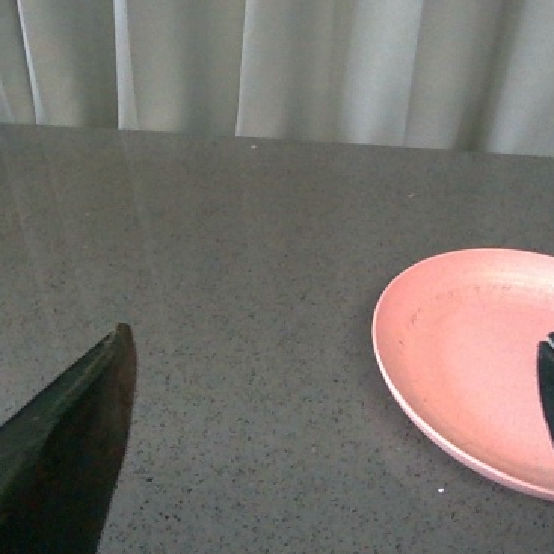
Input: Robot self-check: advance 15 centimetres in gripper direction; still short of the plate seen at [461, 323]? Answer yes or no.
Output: yes
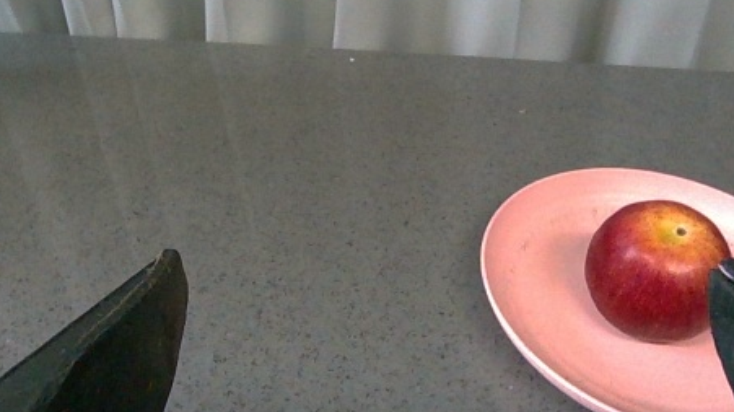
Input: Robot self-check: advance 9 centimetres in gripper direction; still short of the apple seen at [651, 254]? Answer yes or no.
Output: yes
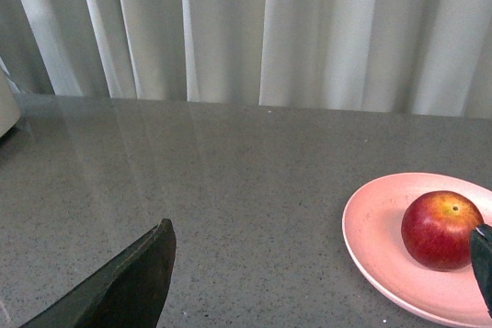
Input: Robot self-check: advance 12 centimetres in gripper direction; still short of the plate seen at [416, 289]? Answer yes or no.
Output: yes
